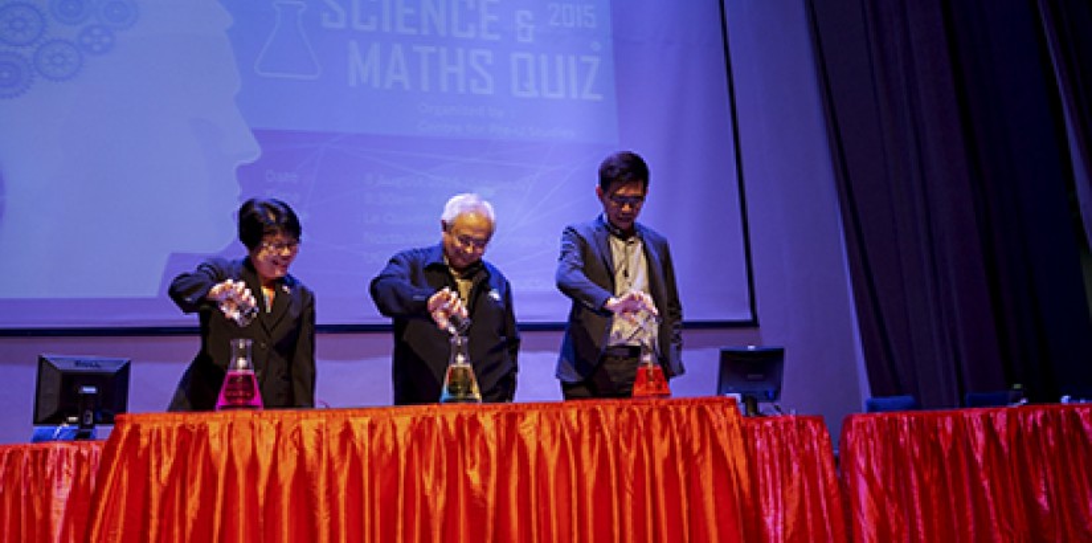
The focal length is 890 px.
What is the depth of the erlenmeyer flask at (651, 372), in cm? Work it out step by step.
Endpoints: (646, 346), (646, 397)
True span ≈ 13.2 cm
Span in pixels = 397 − 346 = 51 px
Distance = focal length × true span ÷ span in pixels = 890 × 13.2 ÷ 51 = 230.4 cm
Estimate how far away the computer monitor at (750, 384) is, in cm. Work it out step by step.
Endpoints: (750, 346), (750, 415)
True span ≈ 25.1 cm
Span in pixels = 415 − 346 = 69 px
Distance = focal length × true span ÷ span in pixels = 890 × 25.1 ÷ 69 = 323.8 cm
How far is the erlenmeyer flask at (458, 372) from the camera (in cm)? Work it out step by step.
Endpoints: (458, 332), (460, 403)
True span ≈ 17.4 cm
Span in pixels = √((460 − 458)² + (403 − 332)²) = 71 px
Distance = focal length × true span ÷ span in pixels = 890 × 17.4 ÷ 71 = 218.1 cm
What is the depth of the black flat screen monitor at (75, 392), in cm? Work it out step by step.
Endpoints: (34, 397), (129, 397)
True span ≈ 29.4 cm
Span in pixels = 129 − 34 = 95 px
Distance = focal length × true span ÷ span in pixels = 890 × 29.4 ÷ 95 = 275.4 cm
